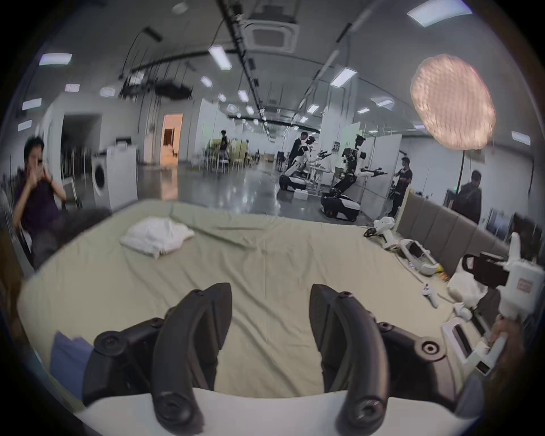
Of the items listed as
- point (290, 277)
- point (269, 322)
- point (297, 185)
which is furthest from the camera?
point (297, 185)

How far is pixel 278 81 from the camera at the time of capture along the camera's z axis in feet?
16.915

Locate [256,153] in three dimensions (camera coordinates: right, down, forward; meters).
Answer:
(-0.684, -2.688, 6.243)

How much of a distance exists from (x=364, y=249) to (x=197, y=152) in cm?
683.9

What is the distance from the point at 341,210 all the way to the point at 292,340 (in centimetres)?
253.4

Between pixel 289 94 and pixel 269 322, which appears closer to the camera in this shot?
pixel 269 322

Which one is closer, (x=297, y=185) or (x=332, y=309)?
(x=332, y=309)

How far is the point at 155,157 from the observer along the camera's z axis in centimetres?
544.5

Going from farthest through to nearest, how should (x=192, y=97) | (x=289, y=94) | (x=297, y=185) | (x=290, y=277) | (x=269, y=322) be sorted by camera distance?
1. (x=289, y=94)
2. (x=192, y=97)
3. (x=297, y=185)
4. (x=290, y=277)
5. (x=269, y=322)

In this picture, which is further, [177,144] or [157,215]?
[177,144]

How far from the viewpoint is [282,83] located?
5.215 m

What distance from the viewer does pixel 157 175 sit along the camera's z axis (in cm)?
380.3

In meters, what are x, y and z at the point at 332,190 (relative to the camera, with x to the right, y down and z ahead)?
(1.066, -0.509, 2.721)

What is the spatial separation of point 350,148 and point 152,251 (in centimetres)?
290.5

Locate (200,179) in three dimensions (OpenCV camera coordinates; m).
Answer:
(-1.905, -1.029, 3.895)

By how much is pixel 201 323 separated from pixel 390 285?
27.34 inches

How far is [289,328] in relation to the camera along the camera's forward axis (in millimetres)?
324

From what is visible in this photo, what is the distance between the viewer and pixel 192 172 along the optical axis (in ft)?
15.094

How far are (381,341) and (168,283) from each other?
19.38 inches

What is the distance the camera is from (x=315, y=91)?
5.058 meters

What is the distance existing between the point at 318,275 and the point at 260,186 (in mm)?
3657

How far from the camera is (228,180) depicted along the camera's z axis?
4.076 meters

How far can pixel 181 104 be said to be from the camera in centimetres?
490.7
